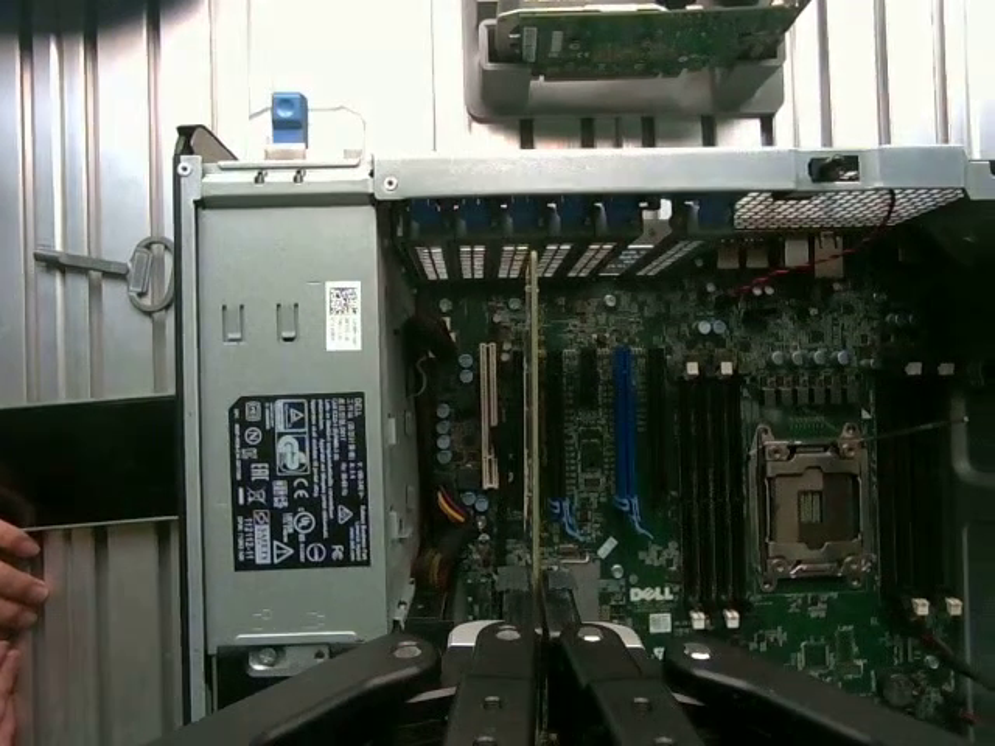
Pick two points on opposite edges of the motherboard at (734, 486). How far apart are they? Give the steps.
Actual size ≈ 31.3 cm
Opposite edges: (437, 494), (942, 482)
Apparent size = √((942 - 437)² + (494 - 482)²) = 505 px
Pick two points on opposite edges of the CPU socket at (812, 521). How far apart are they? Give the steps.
Actual size ≈ 8.3 cm
Opposite edges: (808, 442), (815, 577)
Apparent size = √((815 - 808)² + (577 - 442)²) = 135 px
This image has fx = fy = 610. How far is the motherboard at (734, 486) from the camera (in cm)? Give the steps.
Distance = focal length × actual size / apparent size = 610 × 31.3 / 505 = 37.8 cm
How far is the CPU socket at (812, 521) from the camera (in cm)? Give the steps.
Distance = focal length × actual size / apparent size = 610 × 8.3 / 135 = 37.5 cm
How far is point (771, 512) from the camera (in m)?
0.373
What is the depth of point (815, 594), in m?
0.376
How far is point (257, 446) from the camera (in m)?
0.224
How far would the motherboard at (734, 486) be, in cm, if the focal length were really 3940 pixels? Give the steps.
Distance = focal length × actual size / apparent size = 3940 × 31.3 / 505 = 244.2 cm
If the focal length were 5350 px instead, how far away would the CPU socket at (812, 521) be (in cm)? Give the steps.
Distance = focal length × actual size / apparent size = 5350 × 8.3 / 135 = 328.9 cm
